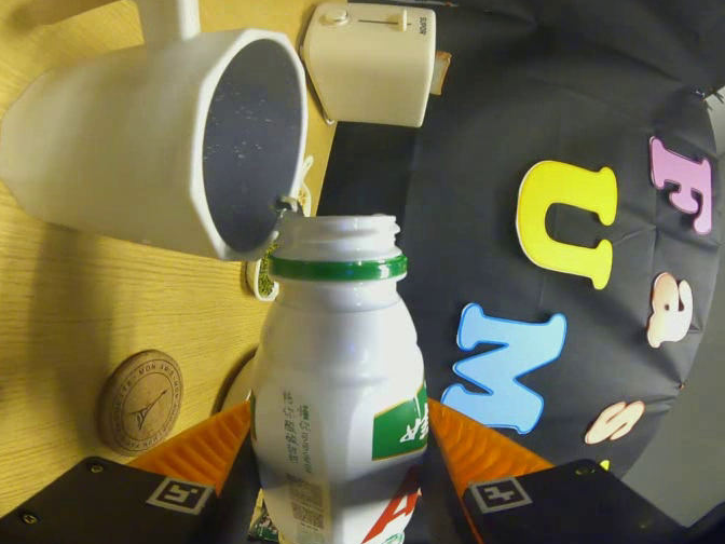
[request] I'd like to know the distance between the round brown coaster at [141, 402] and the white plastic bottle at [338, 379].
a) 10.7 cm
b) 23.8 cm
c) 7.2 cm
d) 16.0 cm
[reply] d)
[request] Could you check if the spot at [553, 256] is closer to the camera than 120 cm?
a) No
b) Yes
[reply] b)
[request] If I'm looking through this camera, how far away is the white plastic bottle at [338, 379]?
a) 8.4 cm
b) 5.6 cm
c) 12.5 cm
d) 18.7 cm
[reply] a)
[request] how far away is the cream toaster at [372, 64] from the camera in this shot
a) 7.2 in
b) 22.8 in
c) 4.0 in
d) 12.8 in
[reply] d)
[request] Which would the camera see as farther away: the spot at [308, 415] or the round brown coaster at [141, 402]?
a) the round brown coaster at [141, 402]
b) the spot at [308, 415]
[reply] a)
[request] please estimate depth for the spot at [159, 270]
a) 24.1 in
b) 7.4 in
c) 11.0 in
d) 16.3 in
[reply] b)
